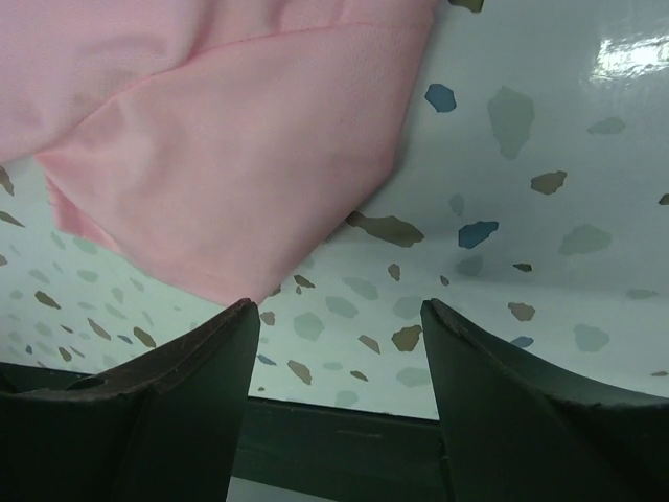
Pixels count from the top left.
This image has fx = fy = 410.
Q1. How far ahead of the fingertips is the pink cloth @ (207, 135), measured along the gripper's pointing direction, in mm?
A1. That'd be 51 mm.

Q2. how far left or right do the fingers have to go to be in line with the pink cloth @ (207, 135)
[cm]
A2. About 4.9 cm left, I think.

